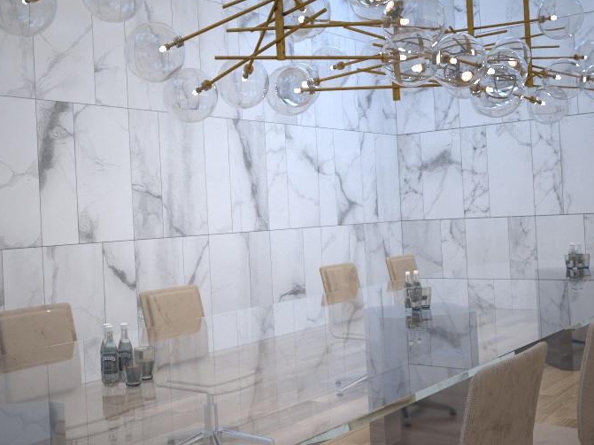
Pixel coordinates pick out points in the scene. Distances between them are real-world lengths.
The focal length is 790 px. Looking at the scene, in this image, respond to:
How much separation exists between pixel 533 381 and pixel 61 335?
2.74 metres

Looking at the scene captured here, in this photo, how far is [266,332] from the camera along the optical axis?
394 cm

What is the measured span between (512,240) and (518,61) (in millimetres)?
6352

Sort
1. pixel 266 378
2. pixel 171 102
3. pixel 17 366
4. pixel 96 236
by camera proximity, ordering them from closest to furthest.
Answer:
pixel 266 378 < pixel 17 366 < pixel 171 102 < pixel 96 236

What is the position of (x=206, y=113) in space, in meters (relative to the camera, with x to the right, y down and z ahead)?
(-0.46, -0.56, 4.01)

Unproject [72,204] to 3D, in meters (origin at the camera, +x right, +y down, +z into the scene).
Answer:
(-1.97, -0.16, 6.91)

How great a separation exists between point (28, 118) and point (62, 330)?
2.93m

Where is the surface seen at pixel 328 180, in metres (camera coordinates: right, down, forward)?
(0.41, -0.53, 9.99)

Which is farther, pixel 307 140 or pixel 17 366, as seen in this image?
pixel 307 140

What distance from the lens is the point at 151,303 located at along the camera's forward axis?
4.75m

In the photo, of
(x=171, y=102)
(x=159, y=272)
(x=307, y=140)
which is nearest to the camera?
(x=171, y=102)

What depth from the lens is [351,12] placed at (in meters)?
10.5

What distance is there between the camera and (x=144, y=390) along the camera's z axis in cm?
272

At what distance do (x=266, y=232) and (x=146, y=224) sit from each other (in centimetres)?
178

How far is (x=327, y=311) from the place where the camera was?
15.2 feet

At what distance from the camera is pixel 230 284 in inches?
334

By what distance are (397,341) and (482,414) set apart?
4.59 ft

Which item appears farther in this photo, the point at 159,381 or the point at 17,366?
the point at 17,366

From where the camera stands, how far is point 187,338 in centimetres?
387

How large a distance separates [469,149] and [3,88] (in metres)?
6.41

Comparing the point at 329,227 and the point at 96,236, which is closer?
the point at 96,236

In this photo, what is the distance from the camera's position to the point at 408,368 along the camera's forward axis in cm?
287

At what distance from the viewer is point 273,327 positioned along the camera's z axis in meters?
4.09
